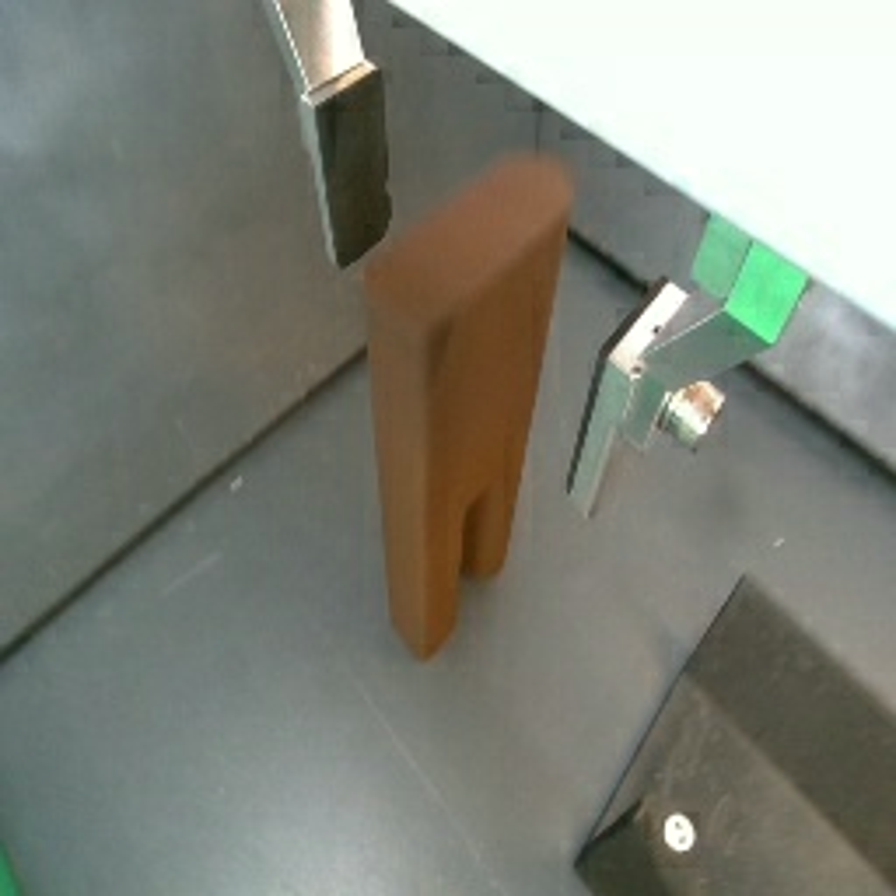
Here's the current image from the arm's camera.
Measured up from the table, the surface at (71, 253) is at 8.0 cm.
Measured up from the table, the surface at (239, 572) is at 0.0 cm.
